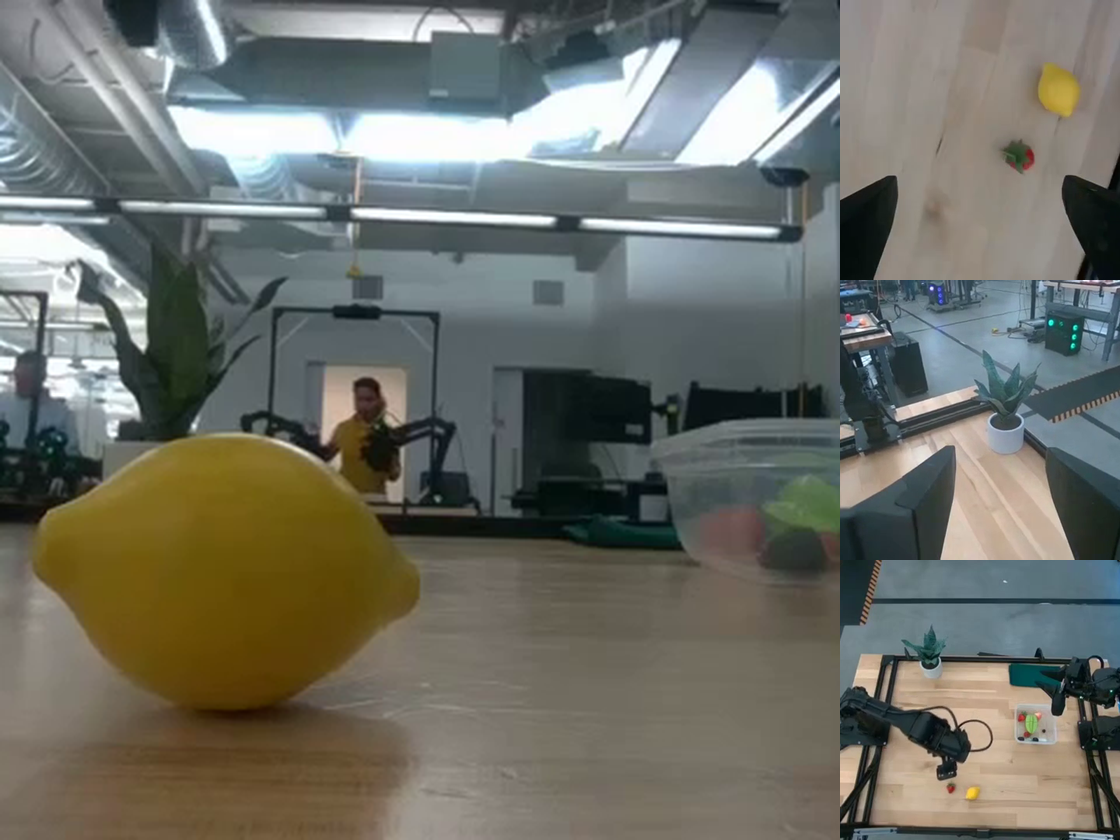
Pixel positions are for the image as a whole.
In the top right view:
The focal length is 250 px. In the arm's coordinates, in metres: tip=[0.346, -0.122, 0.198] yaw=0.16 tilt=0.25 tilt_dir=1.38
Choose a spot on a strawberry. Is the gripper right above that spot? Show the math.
Strawberry: at (1018, 156)
Spot straight below the gripper: (944, 138)
Offset right in the image ≈ 0.089 m
Offset up in the image ≈ -0.021 m
Image right, in the arm's axes = (cos(yaw), sin(yaw)) = (cos(0.16), sin(0.16)) = (0.987, 0.159)
Image up, in the arm's axes = (-sin(yaw), cos(yaw)) = (-0.159, 0.987)
Move = offset right × image right + offset up × image up = 0.089 × (0.987, 0.159) + (-0.021) × (-0.159, 0.987) = (0.091, -0.007) m
New position = tip + move = (0.346, -0.122) + (0.091, -0.007) = (0.437, -0.129) m
Distance to move = √(0.091² + (-0.007)²) = 0.091 m
Lined up (within 0.02 m)? 0.091 ≥ 0.02, so no
